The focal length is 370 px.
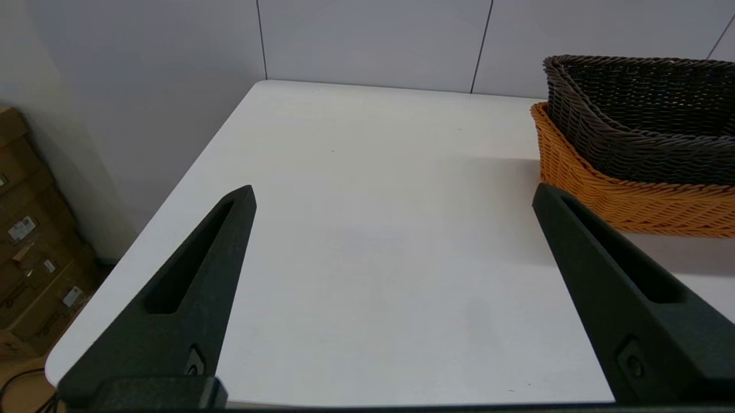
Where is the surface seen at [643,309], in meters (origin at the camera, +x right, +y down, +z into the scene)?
(0.055, 0.020, 0.074)

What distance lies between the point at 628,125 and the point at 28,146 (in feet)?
4.007

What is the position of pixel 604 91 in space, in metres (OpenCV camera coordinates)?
(0.313, -0.162, 0.496)

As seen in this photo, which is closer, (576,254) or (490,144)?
(576,254)

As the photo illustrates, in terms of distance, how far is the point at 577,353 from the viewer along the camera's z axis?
12.38 inches

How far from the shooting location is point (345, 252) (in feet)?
1.256

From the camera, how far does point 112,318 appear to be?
29.4 cm

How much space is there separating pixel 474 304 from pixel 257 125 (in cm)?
41.8

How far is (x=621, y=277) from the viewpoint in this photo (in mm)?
81

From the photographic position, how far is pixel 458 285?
36.1 cm

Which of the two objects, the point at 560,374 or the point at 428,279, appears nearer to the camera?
the point at 560,374

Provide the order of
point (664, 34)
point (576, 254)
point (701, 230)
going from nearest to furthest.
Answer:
point (576, 254) < point (701, 230) < point (664, 34)

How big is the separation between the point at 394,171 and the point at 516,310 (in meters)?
0.242

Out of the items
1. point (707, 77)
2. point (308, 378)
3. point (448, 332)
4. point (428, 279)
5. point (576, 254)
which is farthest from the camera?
point (707, 77)

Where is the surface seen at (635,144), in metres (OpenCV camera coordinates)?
(0.250, -0.064, 0.349)

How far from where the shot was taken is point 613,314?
8.3 cm

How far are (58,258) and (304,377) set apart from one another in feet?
3.543

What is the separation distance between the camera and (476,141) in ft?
1.950

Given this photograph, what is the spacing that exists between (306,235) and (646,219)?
1.228ft

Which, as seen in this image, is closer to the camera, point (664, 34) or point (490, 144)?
point (490, 144)

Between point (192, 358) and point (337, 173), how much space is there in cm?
42.6

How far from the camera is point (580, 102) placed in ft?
1.275

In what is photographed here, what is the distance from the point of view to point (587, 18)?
658 millimetres
